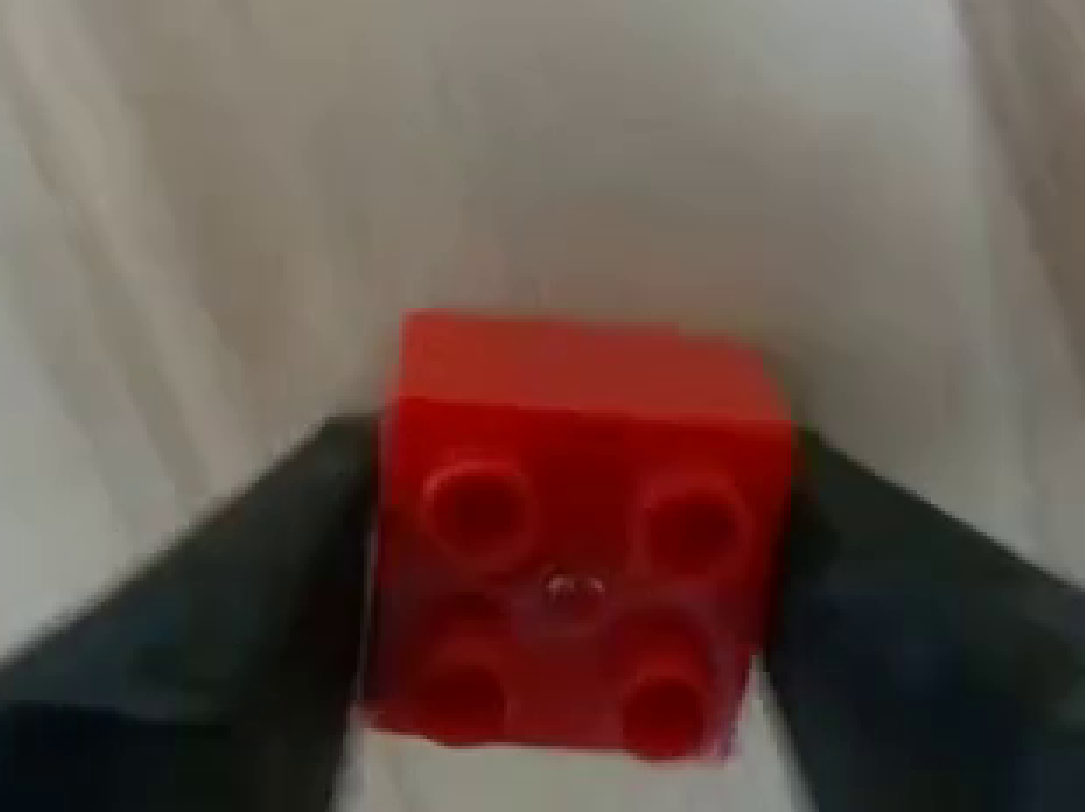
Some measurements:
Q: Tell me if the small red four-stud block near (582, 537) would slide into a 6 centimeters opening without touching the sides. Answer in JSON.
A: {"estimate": true}
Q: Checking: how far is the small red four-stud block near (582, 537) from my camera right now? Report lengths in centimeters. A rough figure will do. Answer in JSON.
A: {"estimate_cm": 9}
